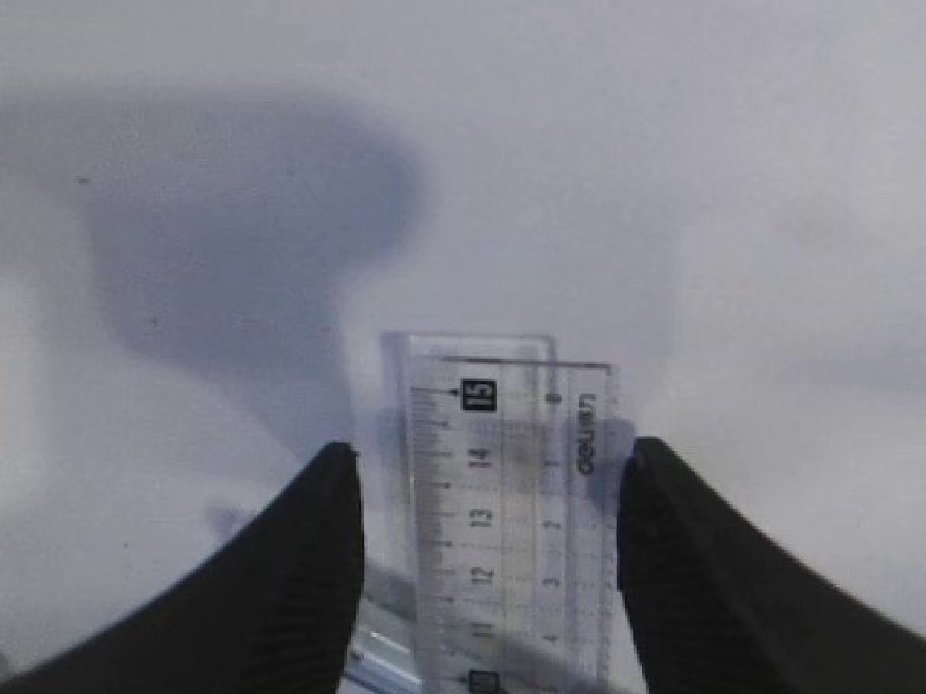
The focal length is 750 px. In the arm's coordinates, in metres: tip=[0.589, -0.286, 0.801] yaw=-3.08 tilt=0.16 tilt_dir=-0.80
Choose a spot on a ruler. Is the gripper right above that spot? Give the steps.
Ruler: pixel (514, 459)
Going straight down, the gripper lands at: (484, 461)
Offset right in the picture ≈ 0.005 m
Offset up in the picture ≈ 0.004 m
Picture right, in the arm's axes = (cos(yaw), sin(yaw)) = (cos(-3.08), sin(-3.08)) = (-0.998, -0.062)
Picture up, in the arm's axes = (-sin(yaw), cos(yaw)) = (0.062, -0.998)
Move = offset right * picture right + offset up * picture up = 0.005 * (-0.998, -0.062) + 0.004 * (0.062, -0.998) = (-0.005, -0.004) m
New position = tip + move = (0.589, -0.286) + (-0.005, -0.004) = (0.584, -0.290) m
Length of the move = sqrt((-0.005)^2 + (-0.004)^2) = 0.006 m
Lined up (within 0.02 m)? 0.006 < 0.02, so yes
